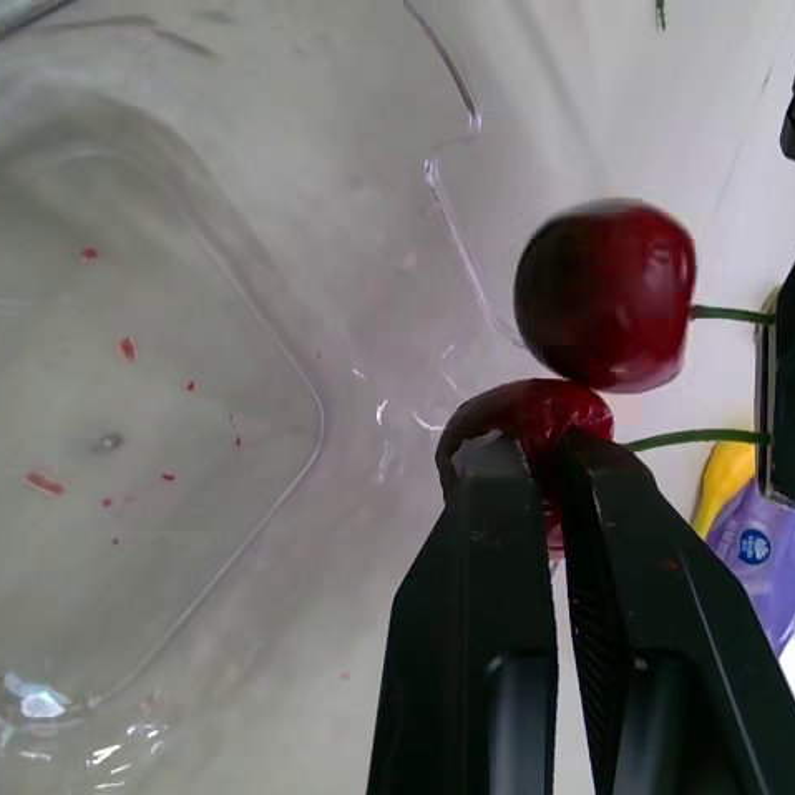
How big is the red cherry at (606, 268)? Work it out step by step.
Physical size ≈ 2.9 cm
Edge pixels: (589, 386), (617, 201)
Apparent size = √((617 - 589)² + (386 - 201)²) = 187 px
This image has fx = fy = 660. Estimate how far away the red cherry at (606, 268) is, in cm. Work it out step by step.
Distance = focal length × physical size / apparent size = 660 × 2.9 / 187 = 10.2 cm
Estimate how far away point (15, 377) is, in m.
0.13
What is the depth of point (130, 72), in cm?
13.4
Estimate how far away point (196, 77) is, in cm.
14.5
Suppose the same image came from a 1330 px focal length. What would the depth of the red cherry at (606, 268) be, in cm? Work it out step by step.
Distance = focal length × physical size / apparent size = 1330 × 2.9 / 187 = 20.6 cm
